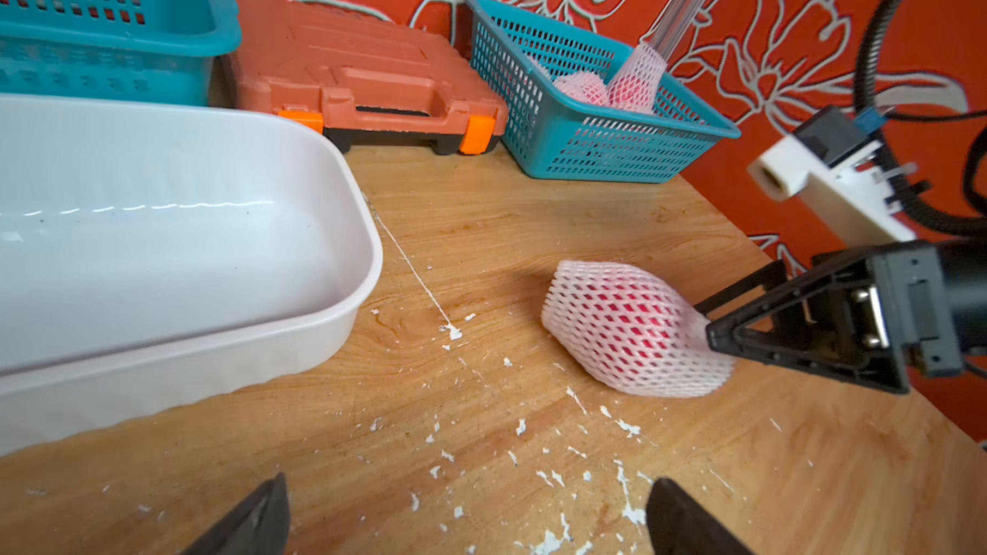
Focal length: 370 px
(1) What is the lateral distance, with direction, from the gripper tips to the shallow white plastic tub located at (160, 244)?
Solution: From here, 19.4 cm to the left.
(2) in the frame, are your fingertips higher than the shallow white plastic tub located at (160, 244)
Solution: No.
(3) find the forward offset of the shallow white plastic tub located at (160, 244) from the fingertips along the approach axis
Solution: 15.4 cm forward.
